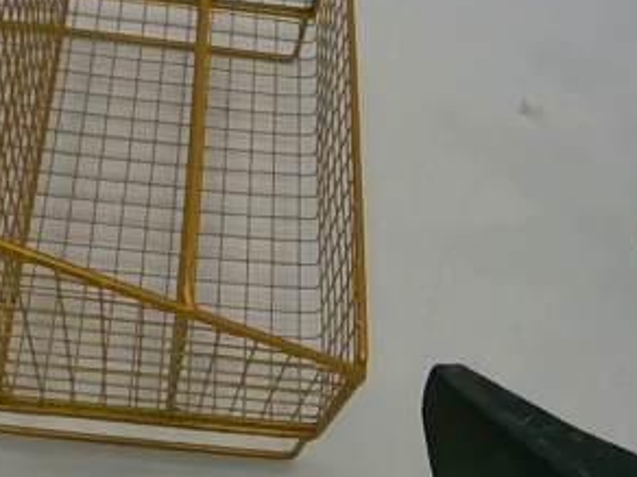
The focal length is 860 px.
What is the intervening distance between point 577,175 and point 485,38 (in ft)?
0.358

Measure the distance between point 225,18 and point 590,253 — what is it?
254 millimetres

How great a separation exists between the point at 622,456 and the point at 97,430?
0.324m

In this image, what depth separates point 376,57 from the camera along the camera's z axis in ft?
1.769

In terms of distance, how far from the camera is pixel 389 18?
1.831 feet

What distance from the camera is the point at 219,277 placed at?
0.442 meters

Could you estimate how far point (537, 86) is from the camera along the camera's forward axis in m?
0.553

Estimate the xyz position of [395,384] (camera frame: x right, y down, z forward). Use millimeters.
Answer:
(38, 74, 434)

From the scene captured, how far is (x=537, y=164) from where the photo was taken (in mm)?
522

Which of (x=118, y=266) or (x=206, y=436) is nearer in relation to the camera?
(x=206, y=436)

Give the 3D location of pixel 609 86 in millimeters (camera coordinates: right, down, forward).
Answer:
(180, -95, 566)

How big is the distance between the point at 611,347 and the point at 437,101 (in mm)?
174

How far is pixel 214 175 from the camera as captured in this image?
473 millimetres

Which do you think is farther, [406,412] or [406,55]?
[406,55]

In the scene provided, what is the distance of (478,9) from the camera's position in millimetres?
577

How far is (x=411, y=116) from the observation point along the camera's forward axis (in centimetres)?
52.2

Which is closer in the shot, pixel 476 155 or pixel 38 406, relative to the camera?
pixel 38 406
